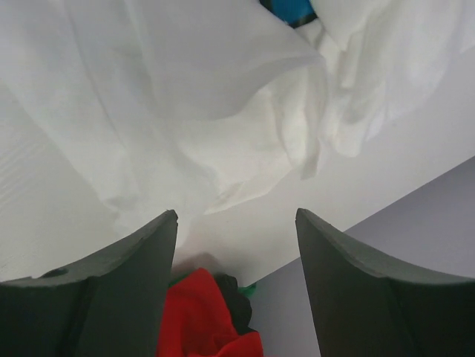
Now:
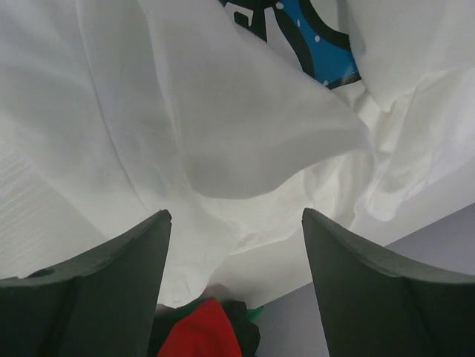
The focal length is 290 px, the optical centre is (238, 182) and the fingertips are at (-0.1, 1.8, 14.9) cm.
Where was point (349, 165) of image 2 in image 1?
[313, 97]
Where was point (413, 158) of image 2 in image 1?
[370, 88]
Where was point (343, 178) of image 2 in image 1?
[309, 113]
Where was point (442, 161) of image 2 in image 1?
[398, 93]
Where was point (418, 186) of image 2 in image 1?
[379, 119]
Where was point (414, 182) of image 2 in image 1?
[373, 111]
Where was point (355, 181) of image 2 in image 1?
[318, 113]
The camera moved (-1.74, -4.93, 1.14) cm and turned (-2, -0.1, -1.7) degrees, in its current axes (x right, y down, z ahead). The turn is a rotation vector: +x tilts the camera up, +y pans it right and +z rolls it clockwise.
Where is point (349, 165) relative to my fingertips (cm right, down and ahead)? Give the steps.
In image 1: (313, 97)
Lens distortion: small
With the camera's turn undone = (313, 97) rotated by (2, 0.1, 1.7) degrees = (317, 88)
Parallax in y = 88 - 165 = -77 px
Pixels from centre = 88 - 182 = -94 px
Depth = (focal length × move down - pixels from centre × move ahead) / parallax = (290 × (-4.93) - (-94) × 1.14) / (-77) = (-1429.7 - (-107.16)) / (-77) = -1322.54 / (-77) = 17.2 cm
Right of the camera = (x - centre x) × depth / focal length = (349 - 238) × 17.2 / 290 = 6.6 cm
Down from the camera = (y - centre y) × depth / focal length = (165 - 182) × 17.2 / 290 = -1.0 cm
Offset = (right, down, depth) - fingertips = (6.6, -1.0, 17.2) - (-0.1, 1.8, 14.9) = (6.7, -2.8, 2.3) cm
Between the fingers? no
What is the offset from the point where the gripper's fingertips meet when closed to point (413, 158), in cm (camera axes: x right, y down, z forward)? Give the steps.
In image 1: (370, 88)
Lens distortion: small
With the camera's turn undone = (370, 88) rotated by (2, 0.1, 1.7) degrees = (375, 81)
Parallax in y = 81 - 158 = -77 px
Pixels from centre = 81 - 182 = -101 px
Depth = (focal length × move down - pixels from centre × move ahead) / parallax = (290 × (-4.93) - (-101) × 1.14) / (-77) = (-1429.7 - (-115.14)) / (-77) = -1314.56 / (-77) = 17.1 cm
Right of the camera = (x - centre x) × depth / focal length = (413 - 238) × 17.1 / 290 = 10.3 cm
Down from the camera = (y - centre y) × depth / focal length = (158 - 182) × 17.1 / 290 = -1.4 cm
Offset = (right, down, depth) - fingertips = (10.3, -1.4, 17.1) - (-0.1, 1.8, 14.9) = (10.4, -3.2, 2.2) cm
Between the fingers? no
